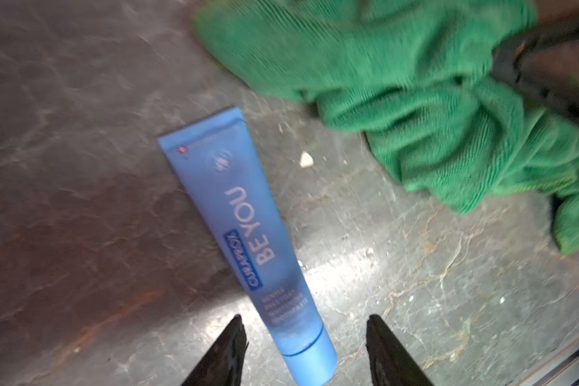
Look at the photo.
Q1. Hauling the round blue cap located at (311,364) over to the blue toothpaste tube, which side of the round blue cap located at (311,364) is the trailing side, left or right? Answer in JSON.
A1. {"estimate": "right"}

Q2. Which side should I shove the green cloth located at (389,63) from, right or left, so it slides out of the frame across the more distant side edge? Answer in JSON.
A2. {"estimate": "right"}

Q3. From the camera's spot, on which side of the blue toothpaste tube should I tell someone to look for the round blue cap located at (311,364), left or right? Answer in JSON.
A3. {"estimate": "right"}

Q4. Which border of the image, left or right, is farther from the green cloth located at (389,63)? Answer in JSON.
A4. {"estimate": "left"}

